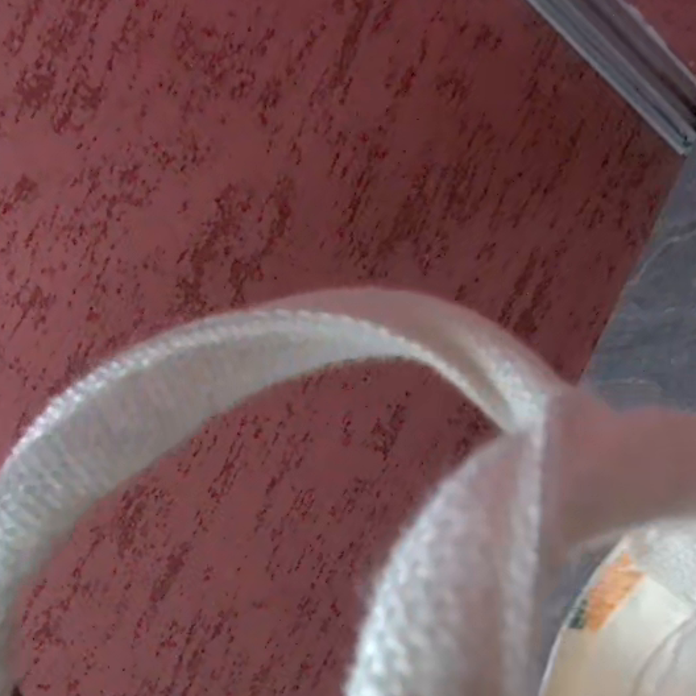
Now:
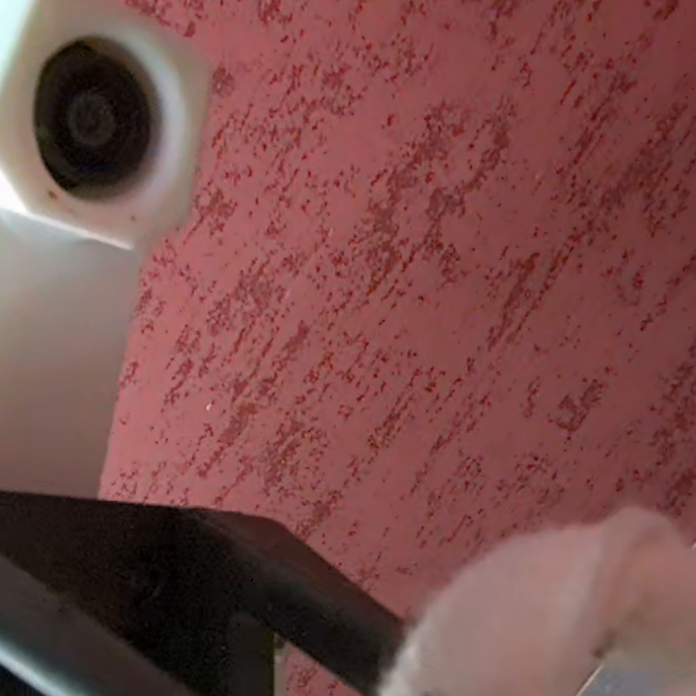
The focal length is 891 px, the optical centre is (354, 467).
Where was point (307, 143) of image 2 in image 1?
[113, 234]
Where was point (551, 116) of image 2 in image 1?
[323, 186]
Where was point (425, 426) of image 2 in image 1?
[257, 470]
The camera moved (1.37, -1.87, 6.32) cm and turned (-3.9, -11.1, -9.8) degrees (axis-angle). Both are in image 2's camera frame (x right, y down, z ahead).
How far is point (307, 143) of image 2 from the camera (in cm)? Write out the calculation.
In image 1: (113, 234)
Lens distortion: small, but non-square pixels can throw off triangulation
Estimated depth ≈ 53.0 cm
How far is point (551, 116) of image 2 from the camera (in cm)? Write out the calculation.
In image 1: (323, 186)
Lens distortion: small, but non-square pixels can throw off triangulation
Estimated depth ≈ 55.8 cm
